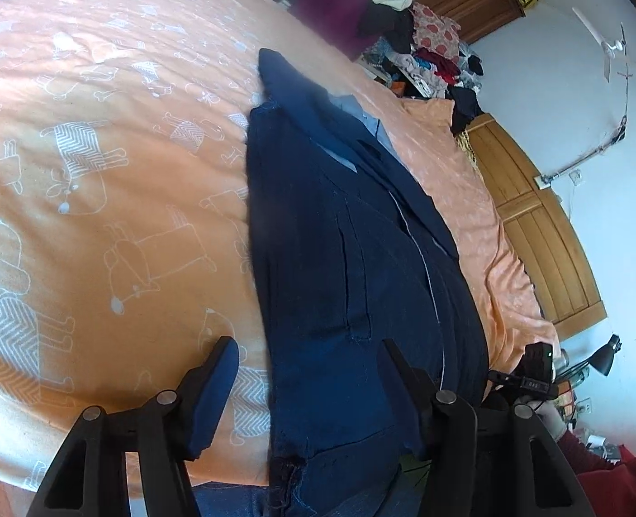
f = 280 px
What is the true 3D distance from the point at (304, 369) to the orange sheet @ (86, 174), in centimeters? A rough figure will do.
roughly 14 cm

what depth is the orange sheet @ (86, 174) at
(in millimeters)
Roughly 89 mm from the viewpoint.

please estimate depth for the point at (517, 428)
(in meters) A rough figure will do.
Close to 0.05 m.

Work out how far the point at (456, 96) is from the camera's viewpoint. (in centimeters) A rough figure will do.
The point at (456, 96) sits about 149 cm away.

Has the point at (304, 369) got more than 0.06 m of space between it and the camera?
yep

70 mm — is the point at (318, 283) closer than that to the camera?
nope

